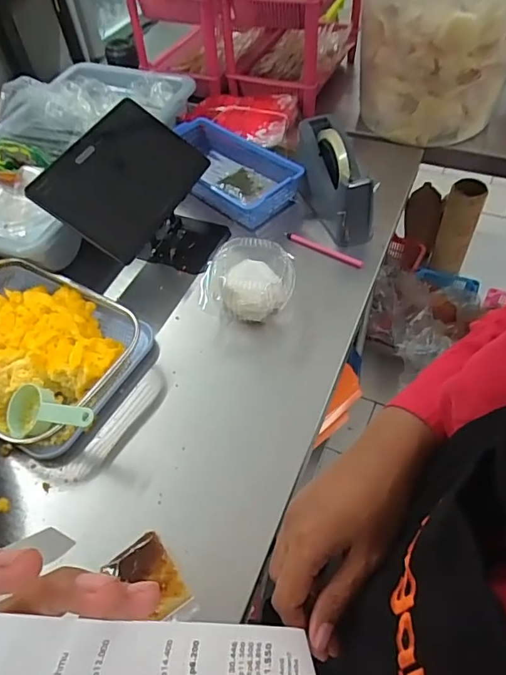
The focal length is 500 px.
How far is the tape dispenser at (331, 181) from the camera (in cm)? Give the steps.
Endpoints: (299, 126), (370, 238)
Real span ≈ 21.2 cm
Span in the image = √((370 − 299)² + (238 − 126)²) = 133 px
Depth = focal length × real span ÷ span in the image = 500 × 21.2 ÷ 133 = 79.7 cm
